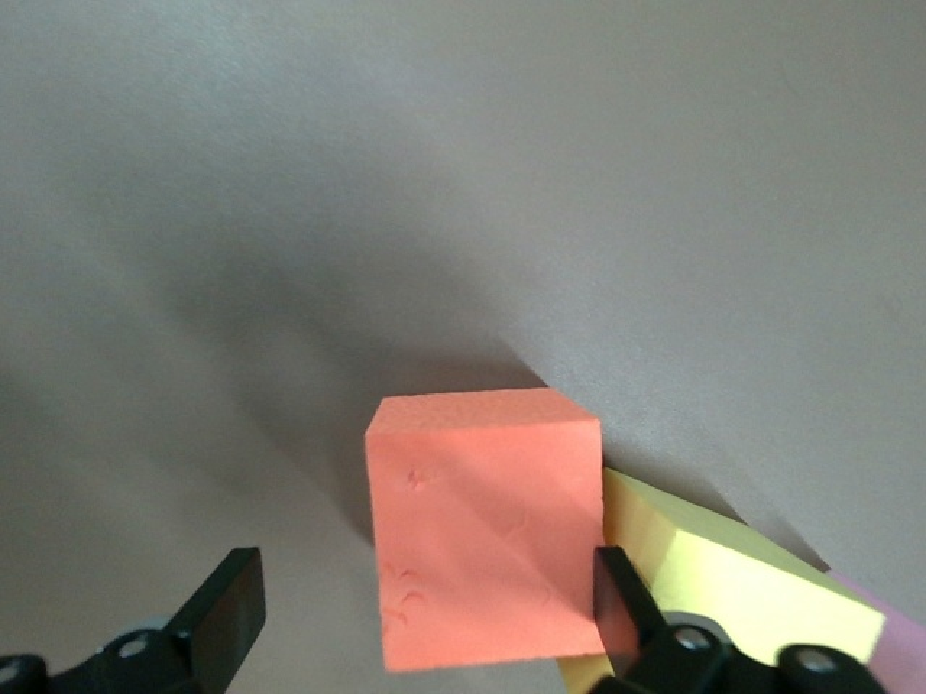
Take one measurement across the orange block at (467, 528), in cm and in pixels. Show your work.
Actual size: about 5.7 cm
Endpoints: (375, 535), (601, 519)
Size in pixels = sqrt((601 - 375)^2 + (535 - 519)^2) = 227 px
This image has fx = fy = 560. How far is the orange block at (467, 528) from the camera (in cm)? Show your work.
Distance from the camera = focal length * actual size / size in pixels = 560 * 5.7 / 227 = 14.1 cm
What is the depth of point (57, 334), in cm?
19.3
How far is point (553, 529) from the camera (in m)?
0.14
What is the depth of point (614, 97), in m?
0.20
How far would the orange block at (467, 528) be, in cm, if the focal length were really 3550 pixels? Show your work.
Distance from the camera = focal length * actual size / size in pixels = 3550 * 5.7 / 227 = 89.1 cm
